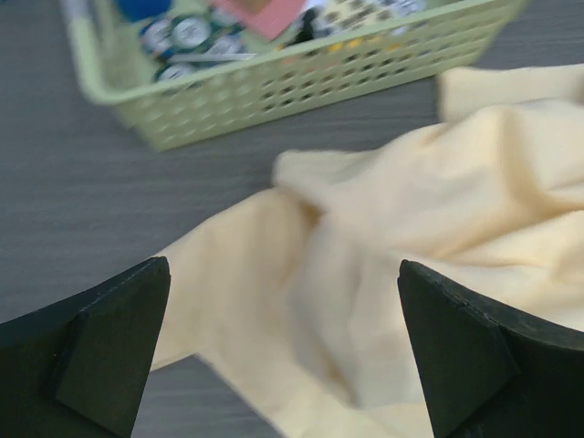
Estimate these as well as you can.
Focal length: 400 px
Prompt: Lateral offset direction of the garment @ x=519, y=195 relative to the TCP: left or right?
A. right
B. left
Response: A.

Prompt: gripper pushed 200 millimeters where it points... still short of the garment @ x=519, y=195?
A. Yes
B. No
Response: B.

